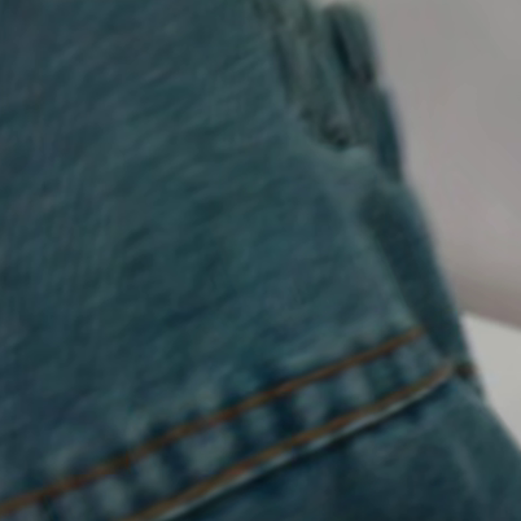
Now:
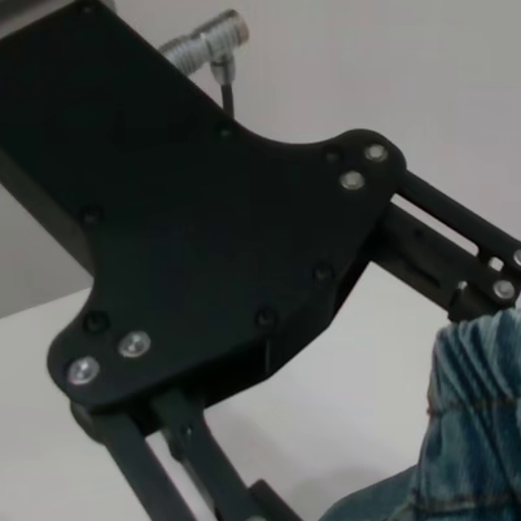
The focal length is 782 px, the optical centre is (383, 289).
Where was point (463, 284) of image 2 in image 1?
moved
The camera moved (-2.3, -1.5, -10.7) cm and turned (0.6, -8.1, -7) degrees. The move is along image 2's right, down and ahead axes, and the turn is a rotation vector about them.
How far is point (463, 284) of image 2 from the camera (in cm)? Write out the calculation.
Same point in image 1: it moved, so can't triangulate
Estimated depth ≈ 17.4 cm
